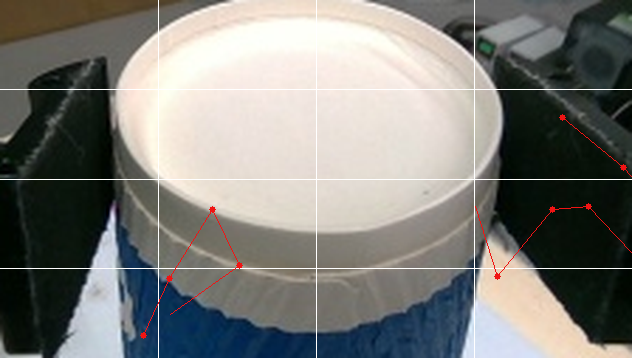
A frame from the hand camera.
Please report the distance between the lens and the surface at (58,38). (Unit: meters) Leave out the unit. 1.93
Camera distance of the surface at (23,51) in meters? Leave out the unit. 1.86
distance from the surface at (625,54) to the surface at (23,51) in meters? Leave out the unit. 1.69
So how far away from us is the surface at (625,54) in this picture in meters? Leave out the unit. 1.47
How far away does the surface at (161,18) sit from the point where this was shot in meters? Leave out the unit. 2.06
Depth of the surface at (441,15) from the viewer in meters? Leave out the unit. 2.18
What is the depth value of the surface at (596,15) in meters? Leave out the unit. 1.51
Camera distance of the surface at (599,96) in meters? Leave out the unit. 1.57
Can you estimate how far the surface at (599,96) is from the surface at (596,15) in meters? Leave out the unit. 0.20
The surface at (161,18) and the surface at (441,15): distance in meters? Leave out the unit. 0.98
